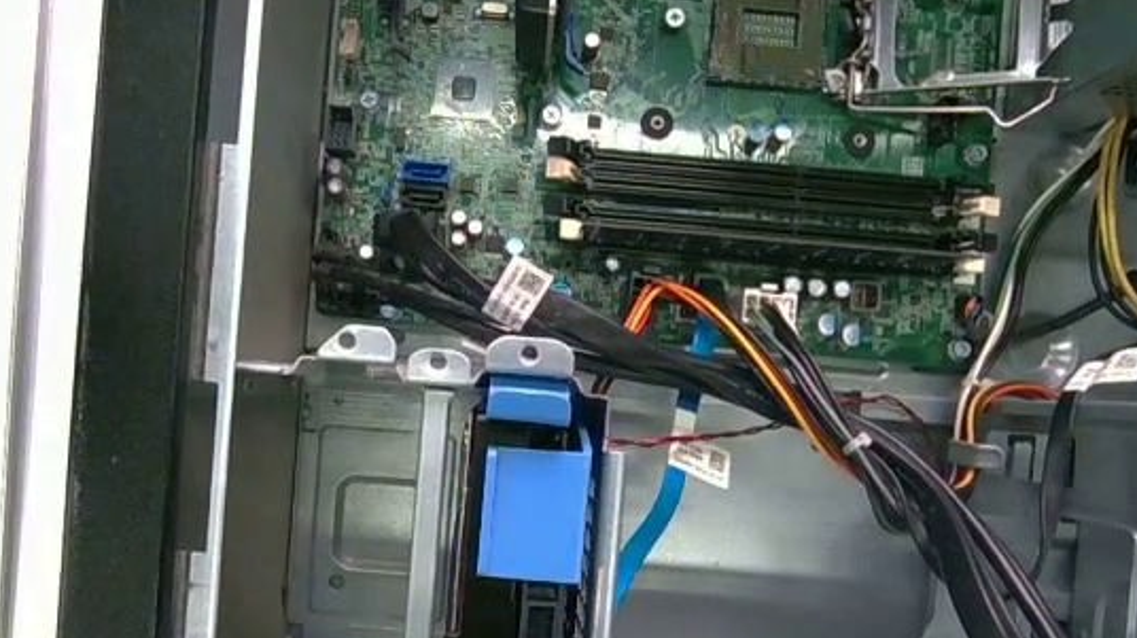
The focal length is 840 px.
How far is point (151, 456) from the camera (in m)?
0.15
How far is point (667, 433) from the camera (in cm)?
27.6
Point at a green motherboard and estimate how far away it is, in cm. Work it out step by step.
Location: (701, 26)
Endpoints: (332, 73), (992, 128)
Span in the image = √((992 - 332)² + (128 - 73)²) = 662 px
True span ≈ 24.6 cm
Distance from the camera = focal length · true span / span in the image = 840 · 24.6 / 662 = 31.2 cm
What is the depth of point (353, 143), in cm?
30.5
